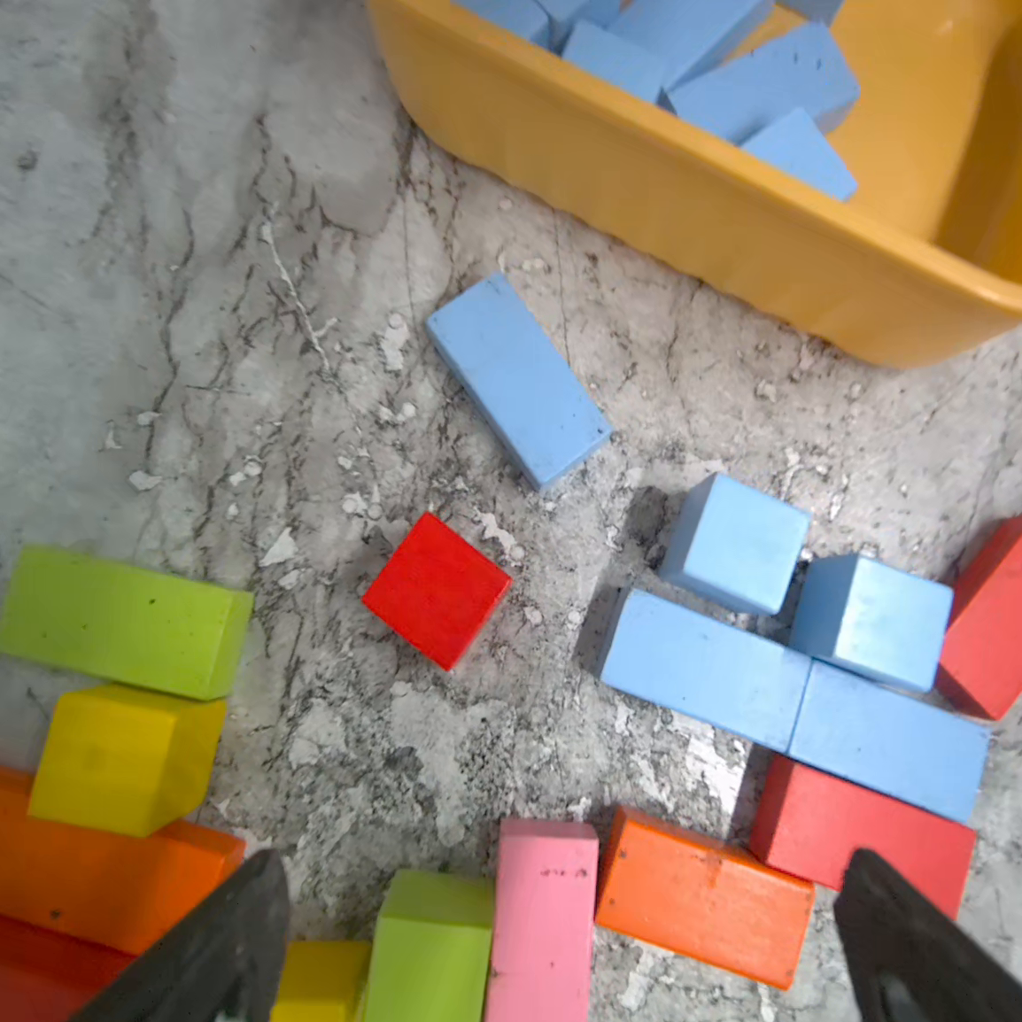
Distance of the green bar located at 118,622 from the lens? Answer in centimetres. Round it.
16 centimetres

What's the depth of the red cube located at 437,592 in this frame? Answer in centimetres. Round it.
15 centimetres

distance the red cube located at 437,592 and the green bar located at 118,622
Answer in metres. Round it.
0.09 metres

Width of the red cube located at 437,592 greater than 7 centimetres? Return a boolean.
false

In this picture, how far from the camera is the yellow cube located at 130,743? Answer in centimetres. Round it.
14 centimetres

